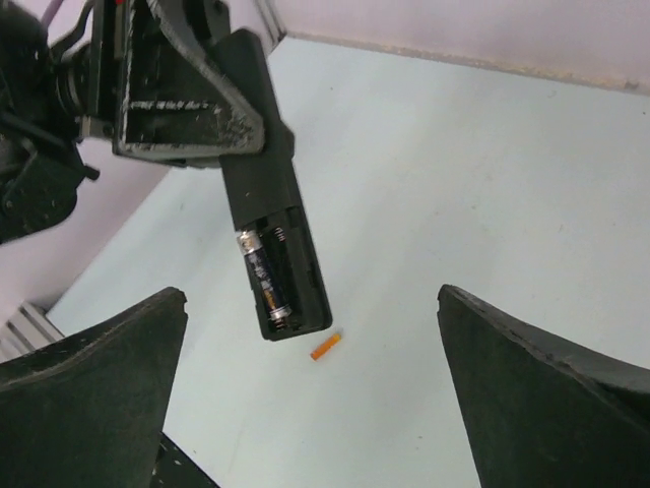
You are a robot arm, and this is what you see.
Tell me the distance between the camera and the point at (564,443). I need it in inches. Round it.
3 inches.

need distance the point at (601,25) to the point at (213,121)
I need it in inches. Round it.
24 inches.

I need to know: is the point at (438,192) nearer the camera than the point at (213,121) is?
No.

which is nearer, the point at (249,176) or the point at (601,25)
The point at (249,176).

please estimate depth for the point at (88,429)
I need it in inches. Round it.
3 inches.

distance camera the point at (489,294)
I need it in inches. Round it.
20 inches.

